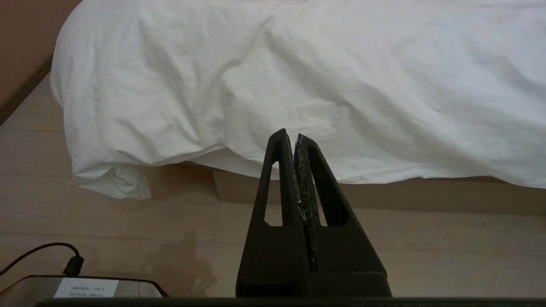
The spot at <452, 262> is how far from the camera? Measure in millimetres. 758 mm
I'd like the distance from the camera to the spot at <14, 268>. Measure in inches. 28.2 in
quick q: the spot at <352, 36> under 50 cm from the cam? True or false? True
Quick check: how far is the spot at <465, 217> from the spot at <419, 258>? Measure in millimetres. 222 mm
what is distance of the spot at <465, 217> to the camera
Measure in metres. 0.842 m
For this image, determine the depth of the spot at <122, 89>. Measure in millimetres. 389 mm
